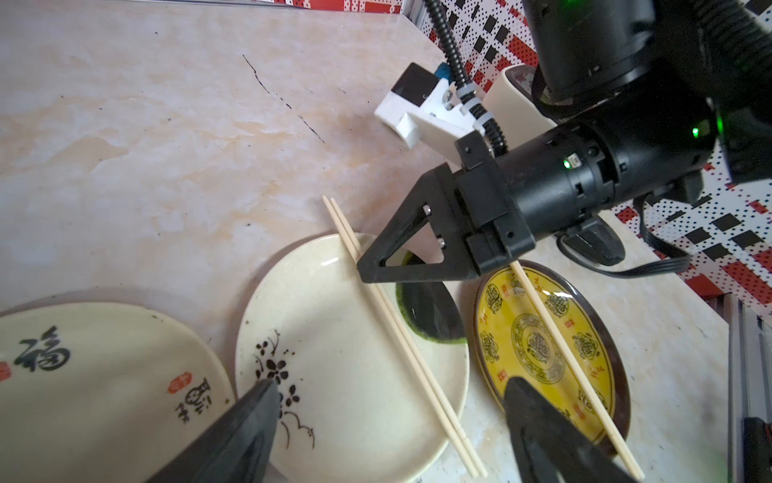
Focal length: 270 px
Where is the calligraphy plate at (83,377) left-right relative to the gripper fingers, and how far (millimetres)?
152 mm left.
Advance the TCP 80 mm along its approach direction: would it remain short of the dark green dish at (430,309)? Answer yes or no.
Yes.
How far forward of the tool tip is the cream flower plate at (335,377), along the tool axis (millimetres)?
54 mm.
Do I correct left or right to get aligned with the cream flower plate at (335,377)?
Left.
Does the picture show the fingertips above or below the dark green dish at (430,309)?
Below.
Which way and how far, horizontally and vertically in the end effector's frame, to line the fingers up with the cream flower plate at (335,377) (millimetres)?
35 mm left; 63 mm down.
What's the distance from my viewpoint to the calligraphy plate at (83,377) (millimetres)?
134 mm.
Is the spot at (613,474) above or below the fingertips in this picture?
Below.
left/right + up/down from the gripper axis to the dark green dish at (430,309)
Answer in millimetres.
32 mm right; 54 mm down.
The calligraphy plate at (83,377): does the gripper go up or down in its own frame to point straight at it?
Down.
